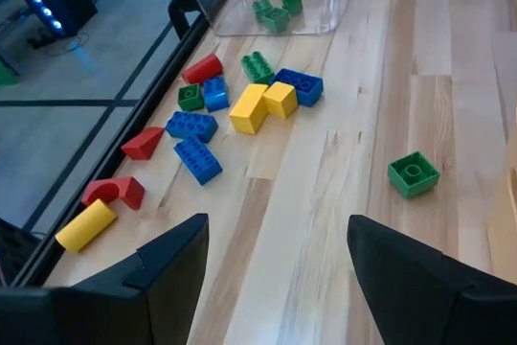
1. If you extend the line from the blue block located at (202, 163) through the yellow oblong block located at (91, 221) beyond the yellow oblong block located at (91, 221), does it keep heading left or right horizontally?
left
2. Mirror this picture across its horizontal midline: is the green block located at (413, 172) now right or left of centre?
right
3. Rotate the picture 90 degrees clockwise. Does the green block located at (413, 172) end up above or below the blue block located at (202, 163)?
below
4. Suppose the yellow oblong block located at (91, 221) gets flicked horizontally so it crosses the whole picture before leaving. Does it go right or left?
right
